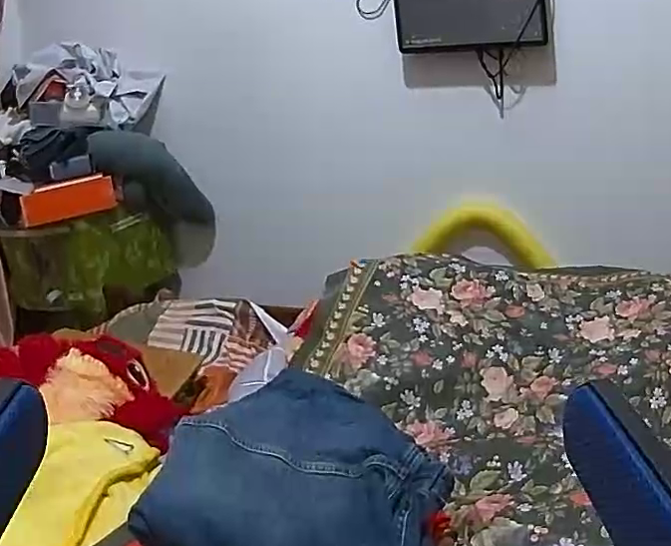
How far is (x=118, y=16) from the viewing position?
189.3cm

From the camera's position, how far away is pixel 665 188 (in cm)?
146.5

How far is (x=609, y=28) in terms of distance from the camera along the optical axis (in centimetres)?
137.3

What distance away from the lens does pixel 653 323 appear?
2.589ft

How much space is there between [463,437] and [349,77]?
121.8 cm

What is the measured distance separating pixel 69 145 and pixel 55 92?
0.244 m

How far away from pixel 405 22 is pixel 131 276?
3.606ft

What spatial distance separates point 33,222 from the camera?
1.575 metres

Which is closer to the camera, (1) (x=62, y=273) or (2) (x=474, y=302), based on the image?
(2) (x=474, y=302)

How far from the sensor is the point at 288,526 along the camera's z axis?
0.455 metres

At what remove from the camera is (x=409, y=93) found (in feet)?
5.387

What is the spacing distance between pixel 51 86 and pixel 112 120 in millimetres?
238

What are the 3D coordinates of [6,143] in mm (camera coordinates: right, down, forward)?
(-1097, -416, 1811)

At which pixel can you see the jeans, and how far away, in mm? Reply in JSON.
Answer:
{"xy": [299, 494], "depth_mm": 494}

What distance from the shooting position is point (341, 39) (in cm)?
165.5

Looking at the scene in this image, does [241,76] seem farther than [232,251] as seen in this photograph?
No

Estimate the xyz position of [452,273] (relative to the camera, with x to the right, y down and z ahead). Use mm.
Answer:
(186, 3, 972)
